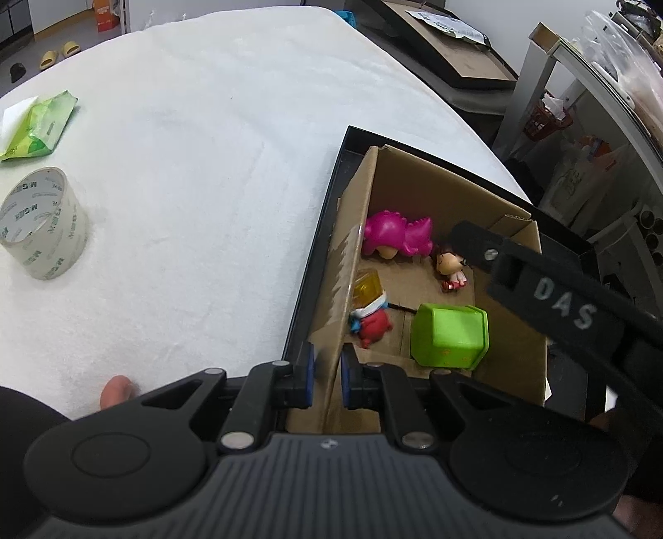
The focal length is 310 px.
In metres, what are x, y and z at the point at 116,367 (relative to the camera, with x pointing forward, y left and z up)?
(0.187, 0.161, -0.069)

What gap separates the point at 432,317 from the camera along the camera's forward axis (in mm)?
219

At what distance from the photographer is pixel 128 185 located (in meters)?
0.245

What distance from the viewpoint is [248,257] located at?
0.812 ft

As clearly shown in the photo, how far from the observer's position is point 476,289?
0.279m

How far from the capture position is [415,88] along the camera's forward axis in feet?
1.378

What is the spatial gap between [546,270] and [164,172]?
308 mm

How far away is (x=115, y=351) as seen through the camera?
0.191 m

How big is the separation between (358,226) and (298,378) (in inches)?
3.62

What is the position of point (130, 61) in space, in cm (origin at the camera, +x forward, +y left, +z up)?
(32.1, 31.3, 34.1)

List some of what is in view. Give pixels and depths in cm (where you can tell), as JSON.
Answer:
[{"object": "white-covered worktop", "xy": [199, 166], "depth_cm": 27.1}, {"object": "green packet", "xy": [41, 124]}, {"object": "cardboard box", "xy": [512, 331], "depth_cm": 21.1}, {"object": "black tray", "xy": [315, 265], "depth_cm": 25.2}, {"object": "green cube-shaped toy", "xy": [449, 336], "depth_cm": 21.2}]

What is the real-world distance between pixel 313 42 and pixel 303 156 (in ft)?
0.993

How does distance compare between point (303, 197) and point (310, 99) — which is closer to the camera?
point (303, 197)

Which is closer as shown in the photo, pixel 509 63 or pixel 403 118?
pixel 403 118

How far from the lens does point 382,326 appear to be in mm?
229

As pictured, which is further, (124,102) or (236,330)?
(124,102)

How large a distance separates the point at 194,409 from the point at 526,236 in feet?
0.865

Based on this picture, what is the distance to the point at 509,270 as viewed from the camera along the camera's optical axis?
0.262 feet
